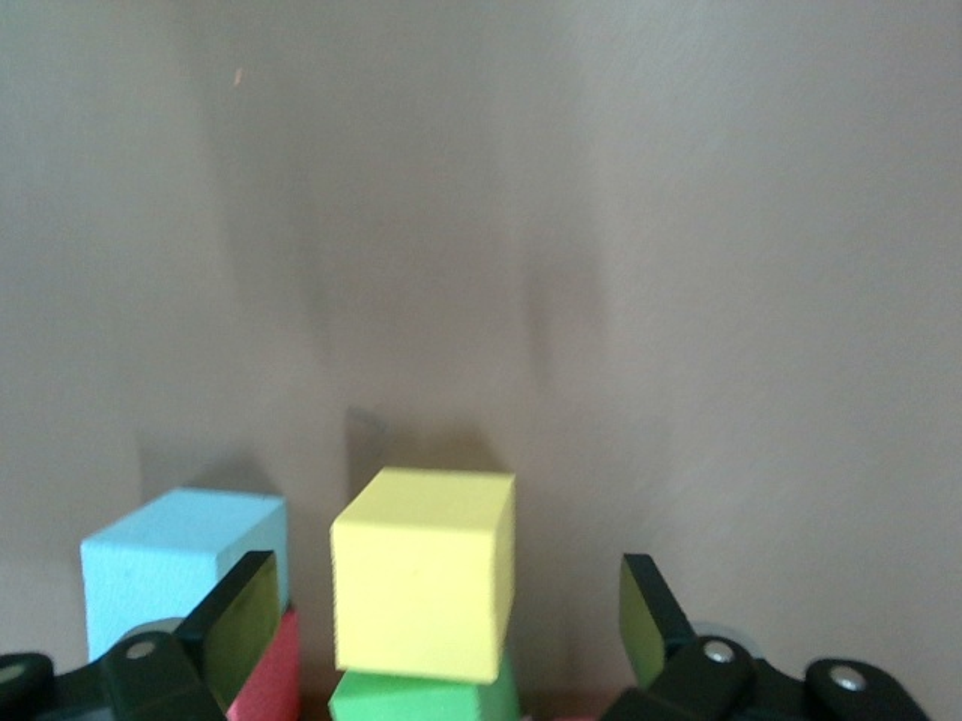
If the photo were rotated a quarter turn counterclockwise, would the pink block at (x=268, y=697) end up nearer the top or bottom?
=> bottom
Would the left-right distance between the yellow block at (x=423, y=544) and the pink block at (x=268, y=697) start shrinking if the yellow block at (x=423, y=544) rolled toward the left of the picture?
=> yes
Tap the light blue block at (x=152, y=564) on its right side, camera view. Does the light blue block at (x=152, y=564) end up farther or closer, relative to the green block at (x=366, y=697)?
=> farther
